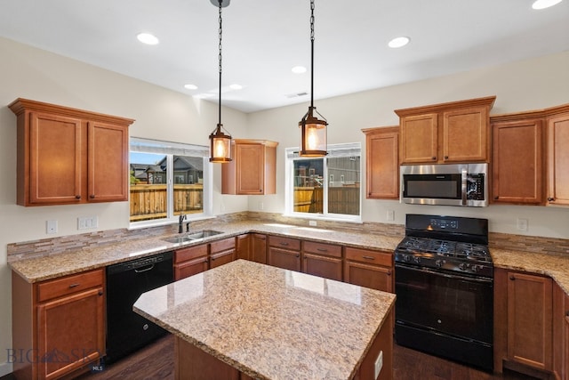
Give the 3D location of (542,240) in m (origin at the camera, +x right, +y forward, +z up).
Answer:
(2.46, 2.61, -0.48)

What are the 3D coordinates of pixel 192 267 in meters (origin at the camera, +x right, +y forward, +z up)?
(-1.02, 3.03, -0.86)

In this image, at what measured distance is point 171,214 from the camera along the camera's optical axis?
3711mm

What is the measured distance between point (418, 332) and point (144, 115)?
12.3 ft

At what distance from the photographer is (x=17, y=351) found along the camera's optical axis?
7.38 ft

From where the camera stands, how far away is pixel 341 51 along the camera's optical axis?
2537 millimetres

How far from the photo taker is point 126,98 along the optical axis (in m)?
3.09

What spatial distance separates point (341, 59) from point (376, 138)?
0.99 metres

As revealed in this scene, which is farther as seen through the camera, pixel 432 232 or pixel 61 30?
pixel 432 232

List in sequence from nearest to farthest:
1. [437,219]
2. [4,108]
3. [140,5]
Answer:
[140,5] < [4,108] < [437,219]

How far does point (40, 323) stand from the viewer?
6.52 ft

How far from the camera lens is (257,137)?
15.2 feet

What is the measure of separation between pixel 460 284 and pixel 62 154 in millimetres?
3618

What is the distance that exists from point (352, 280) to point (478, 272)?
1.16 meters

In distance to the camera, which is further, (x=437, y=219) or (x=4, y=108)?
(x=437, y=219)

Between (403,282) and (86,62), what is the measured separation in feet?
12.5

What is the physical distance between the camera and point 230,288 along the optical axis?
1745mm

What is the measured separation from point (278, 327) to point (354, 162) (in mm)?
2873

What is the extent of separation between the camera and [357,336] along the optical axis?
1.19 meters

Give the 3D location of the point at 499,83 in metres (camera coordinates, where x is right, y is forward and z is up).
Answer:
(2.20, 2.80, 1.09)

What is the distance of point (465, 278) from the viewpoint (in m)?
2.35

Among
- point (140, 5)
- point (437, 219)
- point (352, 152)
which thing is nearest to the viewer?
point (140, 5)

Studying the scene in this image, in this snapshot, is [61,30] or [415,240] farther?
[415,240]
